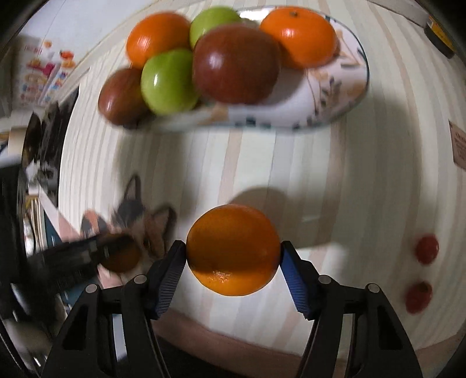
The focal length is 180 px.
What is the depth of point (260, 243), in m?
0.092
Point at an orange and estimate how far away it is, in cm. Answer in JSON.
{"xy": [233, 249], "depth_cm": 9.2}
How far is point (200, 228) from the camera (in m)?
0.103
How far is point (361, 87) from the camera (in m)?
0.085
